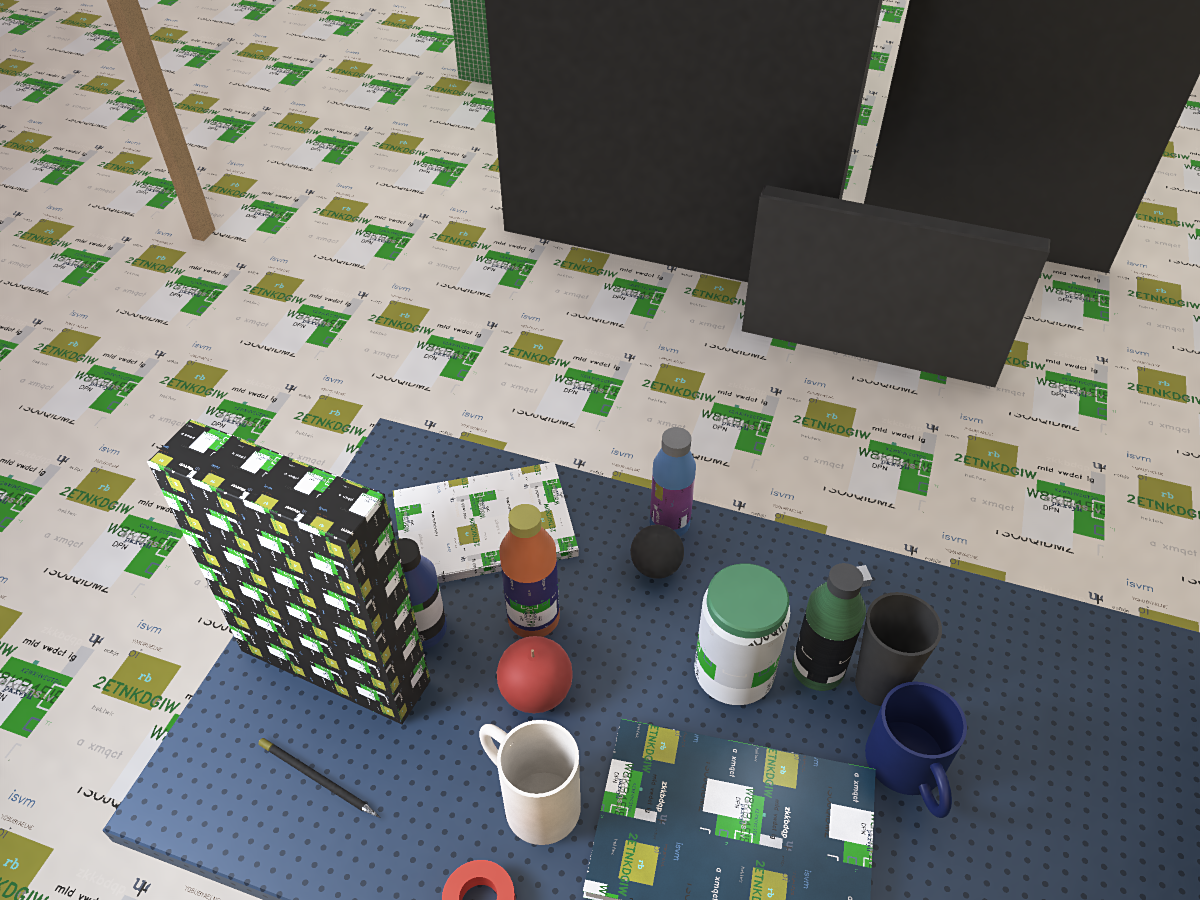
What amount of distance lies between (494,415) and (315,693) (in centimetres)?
118.8

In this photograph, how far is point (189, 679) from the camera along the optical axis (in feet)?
5.701

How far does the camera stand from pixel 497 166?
9.093 ft

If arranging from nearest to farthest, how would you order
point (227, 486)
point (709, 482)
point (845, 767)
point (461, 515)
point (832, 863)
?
point (227, 486), point (832, 863), point (845, 767), point (461, 515), point (709, 482)

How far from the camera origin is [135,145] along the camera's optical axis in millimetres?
2842

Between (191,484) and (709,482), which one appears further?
(709,482)

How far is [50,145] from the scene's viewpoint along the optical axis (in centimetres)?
284.3

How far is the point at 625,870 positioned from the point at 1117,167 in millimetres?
2044

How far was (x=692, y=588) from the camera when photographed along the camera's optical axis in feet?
3.566

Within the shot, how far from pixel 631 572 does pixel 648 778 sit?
0.239m

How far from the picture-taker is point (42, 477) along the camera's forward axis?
6.684 ft

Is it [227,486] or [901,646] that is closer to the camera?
[227,486]

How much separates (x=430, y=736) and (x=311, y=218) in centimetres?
193.9

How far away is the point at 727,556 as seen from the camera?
3.657 ft

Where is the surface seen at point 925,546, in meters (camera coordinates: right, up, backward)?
(0.609, -0.181, -1.922)

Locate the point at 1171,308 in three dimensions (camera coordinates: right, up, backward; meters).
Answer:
(1.323, 0.328, -2.377)

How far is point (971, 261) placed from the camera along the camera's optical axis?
2001 mm

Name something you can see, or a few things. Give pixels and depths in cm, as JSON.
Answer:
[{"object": "bottle", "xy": [673, 481], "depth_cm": 106.0}]
